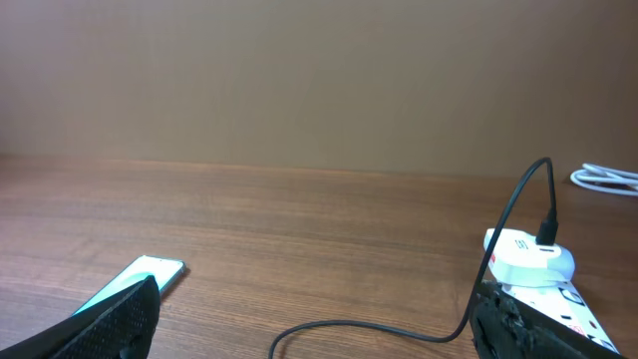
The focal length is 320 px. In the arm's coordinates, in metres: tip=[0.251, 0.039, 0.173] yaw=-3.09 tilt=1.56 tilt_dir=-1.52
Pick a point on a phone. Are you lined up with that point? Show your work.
Phone: pixel (166, 268)
Where the gripper would land if it went straight down: below the picture
Offset right in the picture ≈ -0.182 m
Offset up in the picture ≈ 0.228 m
Picture right, in the arm's axes = (cos(yaw), sin(yaw)) = (cos(-3.09), sin(-3.09)) = (-0.999, -0.052)
Picture up, in the arm's axes = (-sin(yaw), cos(yaw)) = (0.052, -0.999)
Move = offset right * picture right + offset up * picture up = -0.182 * (-0.999, -0.052) + 0.228 * (0.052, -0.999) = (0.194, -0.218) m
Target = tip + move = (0.251, 0.039) + (0.194, -0.218) = (0.445, -0.179) m
Distance to move = sqrt(0.194^2 + (-0.218)^2) = 0.292 m
Lined up (within 0.02 m)? 0.292 >= 0.02, so no
